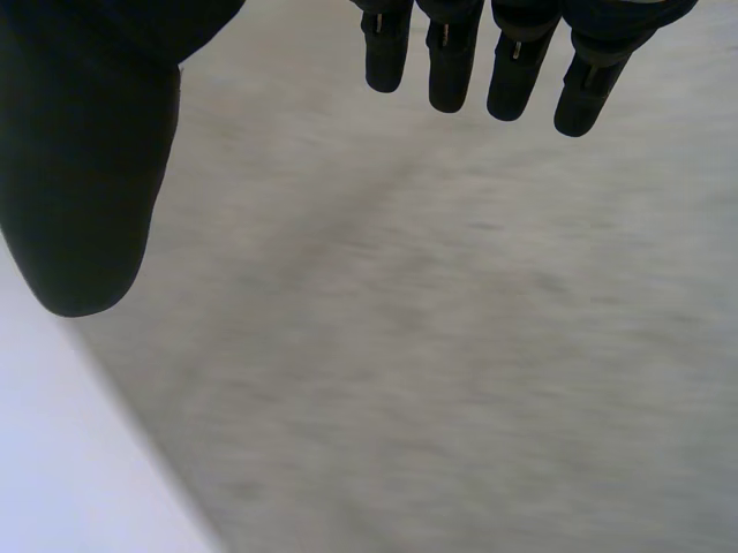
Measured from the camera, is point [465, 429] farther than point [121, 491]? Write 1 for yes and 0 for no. 1
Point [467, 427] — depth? Around 23.3 inches
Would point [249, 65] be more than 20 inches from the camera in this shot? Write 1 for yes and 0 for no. 1
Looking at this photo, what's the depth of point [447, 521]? Around 22.1 inches
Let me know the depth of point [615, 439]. Around 22.2 inches
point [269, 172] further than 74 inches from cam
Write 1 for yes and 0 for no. 0
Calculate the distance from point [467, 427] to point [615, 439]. Around 7.1 inches
